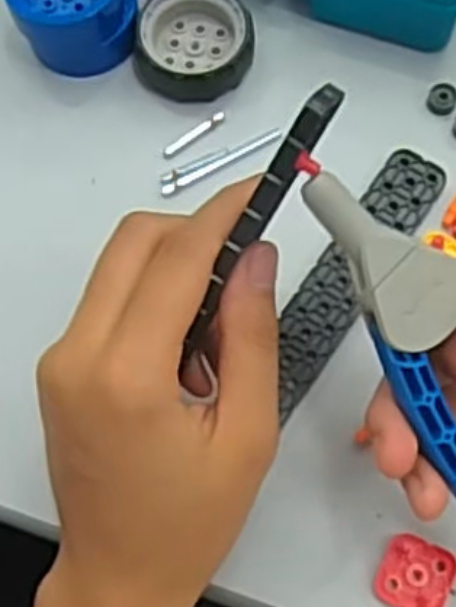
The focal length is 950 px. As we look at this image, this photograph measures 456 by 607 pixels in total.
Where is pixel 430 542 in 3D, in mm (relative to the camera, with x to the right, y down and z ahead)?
(72, 85, 334)

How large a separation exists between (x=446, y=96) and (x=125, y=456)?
213 millimetres

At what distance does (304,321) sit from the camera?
1.192ft

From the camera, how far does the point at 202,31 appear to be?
1.337 ft

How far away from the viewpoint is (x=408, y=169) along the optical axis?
382 millimetres

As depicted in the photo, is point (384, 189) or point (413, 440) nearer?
point (413, 440)

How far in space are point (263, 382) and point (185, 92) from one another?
0.152 meters

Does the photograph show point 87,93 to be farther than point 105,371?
Yes

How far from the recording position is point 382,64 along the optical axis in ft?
1.330

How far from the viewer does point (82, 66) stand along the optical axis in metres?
0.405

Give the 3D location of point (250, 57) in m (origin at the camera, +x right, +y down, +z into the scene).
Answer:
(0.010, -0.103, 0.399)

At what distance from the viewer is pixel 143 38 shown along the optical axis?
0.391m

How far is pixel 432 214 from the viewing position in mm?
376

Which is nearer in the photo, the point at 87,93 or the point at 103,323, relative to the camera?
the point at 103,323

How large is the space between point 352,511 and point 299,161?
0.140 meters

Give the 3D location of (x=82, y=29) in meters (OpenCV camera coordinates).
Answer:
(-0.061, -0.114, 0.398)

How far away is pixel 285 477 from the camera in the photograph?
1.144ft

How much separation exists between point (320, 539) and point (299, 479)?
0.89 inches

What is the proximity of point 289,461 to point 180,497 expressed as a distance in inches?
3.14

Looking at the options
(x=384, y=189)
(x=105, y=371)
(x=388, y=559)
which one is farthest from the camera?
(x=384, y=189)

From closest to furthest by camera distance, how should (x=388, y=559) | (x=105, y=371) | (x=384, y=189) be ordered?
(x=105, y=371)
(x=388, y=559)
(x=384, y=189)

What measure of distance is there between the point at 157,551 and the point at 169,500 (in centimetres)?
2.0

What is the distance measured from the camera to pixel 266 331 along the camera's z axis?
0.953ft
